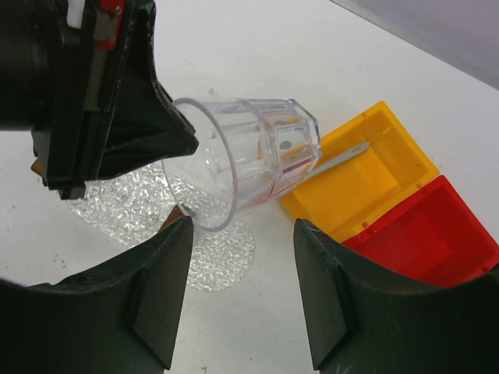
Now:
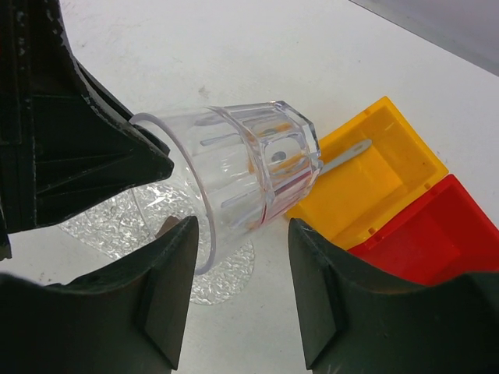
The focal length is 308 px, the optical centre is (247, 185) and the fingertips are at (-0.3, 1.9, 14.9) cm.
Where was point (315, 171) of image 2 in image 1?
[315, 159]
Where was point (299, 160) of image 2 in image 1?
[303, 149]
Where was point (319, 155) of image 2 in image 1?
[319, 147]
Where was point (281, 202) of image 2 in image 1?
[285, 181]
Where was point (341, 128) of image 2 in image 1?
[339, 128]
